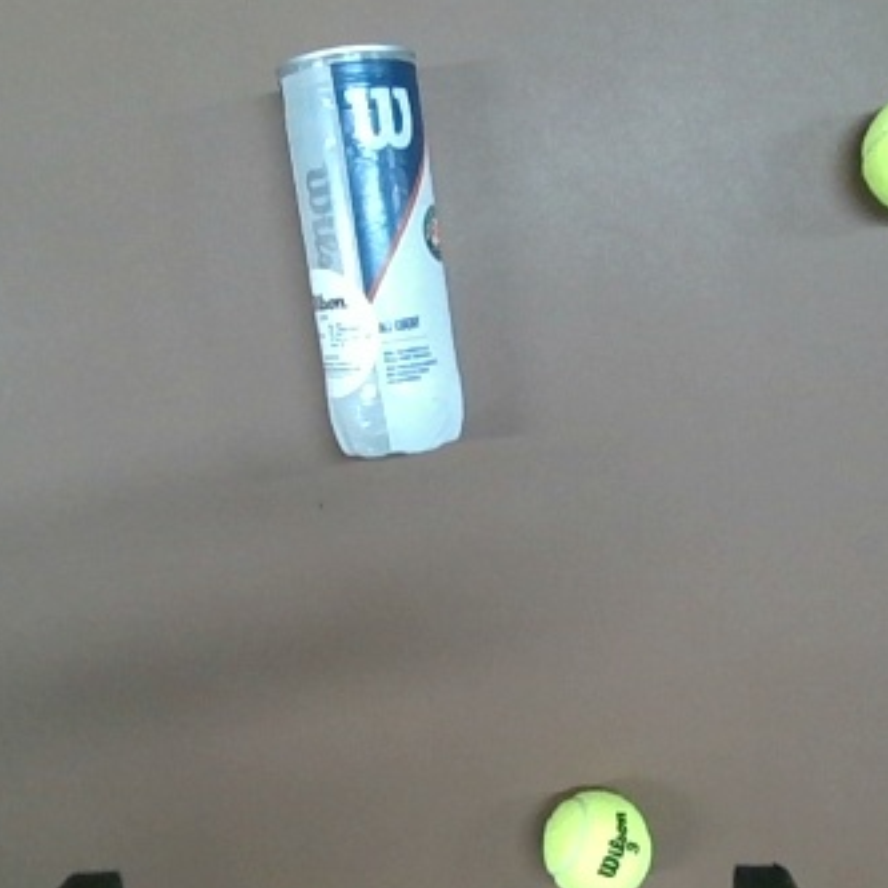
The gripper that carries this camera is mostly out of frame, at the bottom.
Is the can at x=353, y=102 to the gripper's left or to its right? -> left
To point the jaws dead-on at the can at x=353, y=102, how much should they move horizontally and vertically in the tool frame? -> 2.3 in to the left / 8.6 in up
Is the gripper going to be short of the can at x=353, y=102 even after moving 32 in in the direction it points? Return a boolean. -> False
